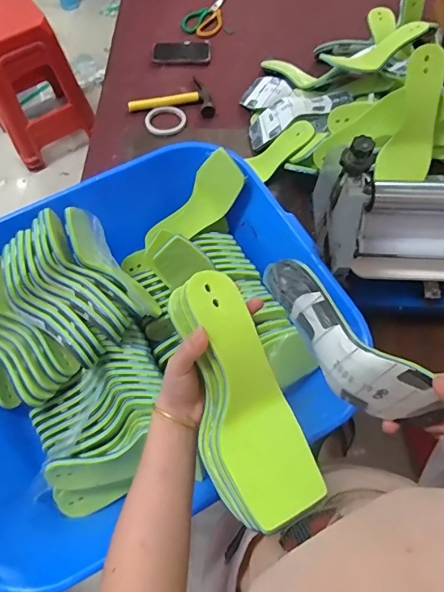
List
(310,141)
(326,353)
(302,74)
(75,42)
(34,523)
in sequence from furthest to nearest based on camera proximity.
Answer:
(75,42)
(302,74)
(310,141)
(34,523)
(326,353)

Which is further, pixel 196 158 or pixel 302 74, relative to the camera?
pixel 302 74

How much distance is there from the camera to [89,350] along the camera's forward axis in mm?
606

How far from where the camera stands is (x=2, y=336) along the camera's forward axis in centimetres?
62.5

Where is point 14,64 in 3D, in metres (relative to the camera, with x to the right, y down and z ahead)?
(-0.727, -0.810, 1.389)

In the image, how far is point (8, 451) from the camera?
607mm

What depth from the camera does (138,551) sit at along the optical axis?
0.344m

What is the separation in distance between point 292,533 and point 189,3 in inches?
50.26

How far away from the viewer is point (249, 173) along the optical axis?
2.219 feet

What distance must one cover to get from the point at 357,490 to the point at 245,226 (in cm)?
43.6

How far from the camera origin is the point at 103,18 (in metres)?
2.124

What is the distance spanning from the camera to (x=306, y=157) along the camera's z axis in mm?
810

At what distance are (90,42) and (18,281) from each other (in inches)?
82.84

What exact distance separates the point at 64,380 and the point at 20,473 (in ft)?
0.477

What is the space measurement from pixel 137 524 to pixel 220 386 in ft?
0.459

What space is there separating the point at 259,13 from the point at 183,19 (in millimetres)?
217

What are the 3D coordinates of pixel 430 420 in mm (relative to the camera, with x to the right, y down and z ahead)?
(210, 126, 424)

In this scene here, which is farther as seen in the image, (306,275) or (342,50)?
(342,50)

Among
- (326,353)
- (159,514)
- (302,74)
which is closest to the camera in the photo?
(159,514)

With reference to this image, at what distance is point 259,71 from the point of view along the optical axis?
1.007 metres

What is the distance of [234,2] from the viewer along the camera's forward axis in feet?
3.697

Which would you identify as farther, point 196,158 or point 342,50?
point 342,50

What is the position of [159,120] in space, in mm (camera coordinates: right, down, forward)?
(-148, -411, 948)
